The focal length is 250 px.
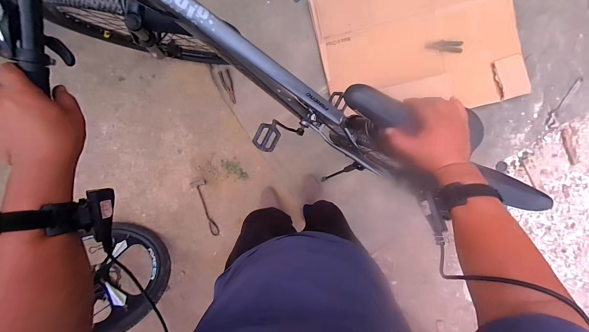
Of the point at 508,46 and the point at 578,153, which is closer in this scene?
the point at 508,46

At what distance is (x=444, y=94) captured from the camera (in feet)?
4.167

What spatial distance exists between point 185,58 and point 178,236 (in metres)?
0.874

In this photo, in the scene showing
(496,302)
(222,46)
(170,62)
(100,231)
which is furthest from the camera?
(170,62)

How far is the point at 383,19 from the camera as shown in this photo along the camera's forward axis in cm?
115.3

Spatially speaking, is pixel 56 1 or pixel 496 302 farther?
pixel 56 1

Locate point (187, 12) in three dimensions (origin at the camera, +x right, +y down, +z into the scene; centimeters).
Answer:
(-19.6, -28.0, 45.6)

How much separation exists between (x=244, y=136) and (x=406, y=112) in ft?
3.102

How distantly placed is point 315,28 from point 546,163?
4.521 ft

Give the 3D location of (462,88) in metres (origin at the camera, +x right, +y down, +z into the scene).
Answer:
(0.849, -0.388, 1.262)

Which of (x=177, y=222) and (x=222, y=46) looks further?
(x=177, y=222)

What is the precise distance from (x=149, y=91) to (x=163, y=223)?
662 mm

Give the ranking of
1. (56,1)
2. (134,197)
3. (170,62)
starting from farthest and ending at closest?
1. (134,197)
2. (170,62)
3. (56,1)

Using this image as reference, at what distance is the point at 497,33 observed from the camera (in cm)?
116.2

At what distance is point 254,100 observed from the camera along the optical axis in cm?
120.8

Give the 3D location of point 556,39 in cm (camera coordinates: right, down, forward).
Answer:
(128.2, -61.9, 122.2)

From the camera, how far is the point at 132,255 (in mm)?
1251

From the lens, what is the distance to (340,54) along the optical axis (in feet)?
3.913

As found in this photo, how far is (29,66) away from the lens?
0.318m

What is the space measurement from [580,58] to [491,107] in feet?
1.594

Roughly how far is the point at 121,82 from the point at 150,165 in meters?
0.412

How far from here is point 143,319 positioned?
0.979 metres

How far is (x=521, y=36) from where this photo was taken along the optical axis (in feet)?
4.078
